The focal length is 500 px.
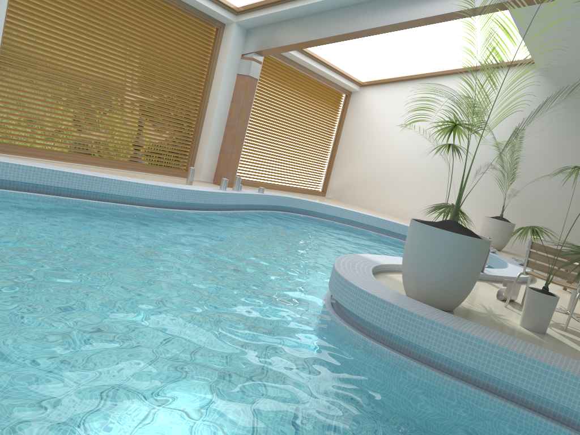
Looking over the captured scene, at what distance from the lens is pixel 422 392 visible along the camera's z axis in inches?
118

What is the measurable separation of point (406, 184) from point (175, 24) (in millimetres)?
7015

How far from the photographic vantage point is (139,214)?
6309mm

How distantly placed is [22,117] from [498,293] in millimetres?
6682

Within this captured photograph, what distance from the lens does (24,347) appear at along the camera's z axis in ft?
7.80

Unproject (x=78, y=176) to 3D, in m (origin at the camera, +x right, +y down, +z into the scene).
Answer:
(-2.62, -0.51, 6.23)

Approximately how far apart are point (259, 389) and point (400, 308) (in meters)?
1.38

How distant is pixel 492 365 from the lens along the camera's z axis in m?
3.19

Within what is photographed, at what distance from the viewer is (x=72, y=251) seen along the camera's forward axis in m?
4.08

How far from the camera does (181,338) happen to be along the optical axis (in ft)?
9.57

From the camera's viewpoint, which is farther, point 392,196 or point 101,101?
point 392,196

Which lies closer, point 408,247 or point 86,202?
point 408,247

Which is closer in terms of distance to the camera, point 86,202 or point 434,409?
point 434,409

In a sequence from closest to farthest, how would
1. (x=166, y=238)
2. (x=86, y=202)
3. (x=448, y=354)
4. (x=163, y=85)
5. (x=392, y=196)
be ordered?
1. (x=448, y=354)
2. (x=166, y=238)
3. (x=86, y=202)
4. (x=163, y=85)
5. (x=392, y=196)

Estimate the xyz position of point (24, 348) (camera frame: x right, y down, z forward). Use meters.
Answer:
(-1.25, 0.62, 2.37)

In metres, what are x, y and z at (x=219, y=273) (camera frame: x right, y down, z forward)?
(-0.63, 0.50, 4.52)

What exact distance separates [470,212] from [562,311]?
278 inches

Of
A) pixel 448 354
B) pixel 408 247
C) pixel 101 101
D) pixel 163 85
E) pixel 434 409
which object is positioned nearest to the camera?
pixel 434 409

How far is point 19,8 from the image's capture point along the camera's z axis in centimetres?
672

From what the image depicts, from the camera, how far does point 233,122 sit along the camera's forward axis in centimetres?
979

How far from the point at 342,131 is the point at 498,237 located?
5.33 meters

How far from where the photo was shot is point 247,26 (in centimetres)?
954

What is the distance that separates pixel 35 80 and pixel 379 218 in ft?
22.5
